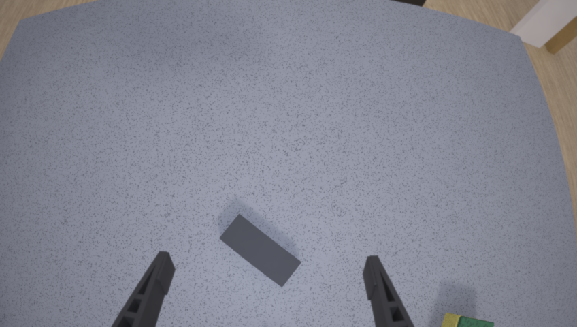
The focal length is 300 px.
**Question:** Give an estimate of the distance between the surface at (407,267) and the block seen at (260,250).
(A) 102 millimetres (B) 63 millimetres (C) 39 millimetres (D) 165 millimetres
**Answer:** D

**Question:** From where this photo was taken, how far away is the surface at (234,175)?
(A) 1225 millimetres (B) 308 millimetres (C) 2442 millimetres (D) 615 millimetres
**Answer:** B

**Question:** So how far away from us is the surface at (407,267) in this picture?
(A) 81 millimetres (B) 156 millimetres (C) 42 millimetres (D) 299 millimetres
**Answer:** D

